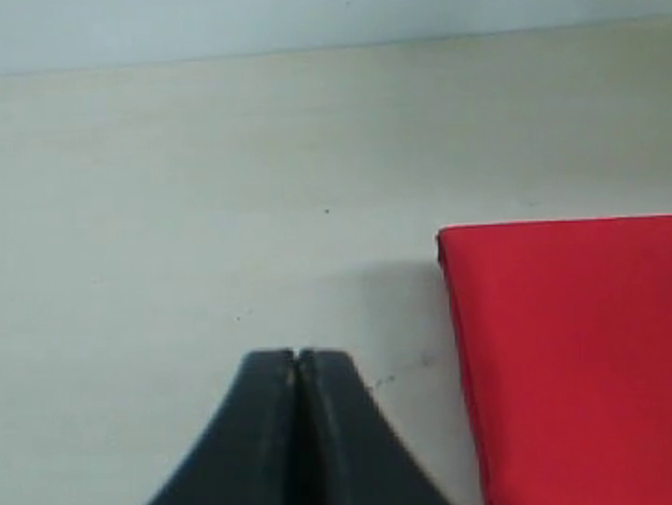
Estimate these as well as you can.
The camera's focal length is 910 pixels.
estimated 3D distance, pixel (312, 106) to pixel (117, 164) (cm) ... 13
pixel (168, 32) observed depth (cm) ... 67
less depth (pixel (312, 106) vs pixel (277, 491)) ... pixel (277, 491)
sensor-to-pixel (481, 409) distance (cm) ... 35
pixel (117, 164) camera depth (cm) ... 57
